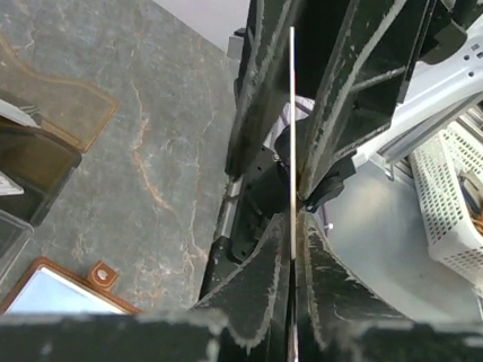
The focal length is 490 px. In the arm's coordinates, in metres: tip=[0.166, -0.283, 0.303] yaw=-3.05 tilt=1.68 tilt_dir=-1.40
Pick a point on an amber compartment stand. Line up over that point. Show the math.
Amber compartment stand: pixel (23, 150)
Spot straight below the gripper: below the picture
Gap right in the picture ≈ -0.087 m
Gap up in the picture ≈ 0.201 m
Picture right, in the arm's axes = (cos(yaw), sin(yaw)) = (cos(-3.05), sin(-3.05)) = (-0.996, -0.091)
Picture up, in the arm's axes = (-sin(yaw), cos(yaw)) = (0.091, -0.996)
Move = gap right × picture right + gap up × picture up = -0.087 × (-0.996, -0.091) + 0.201 × (0.091, -0.996) = (0.105, -0.192) m
Target = tip + move = (0.166, -0.283) + (0.105, -0.192) = (0.271, -0.475) m
Length of the move = √(0.105² + (-0.192)²) = 0.219 m
Lined up before the move (within 0.02 m)? 0.219 ≥ 0.02, so no
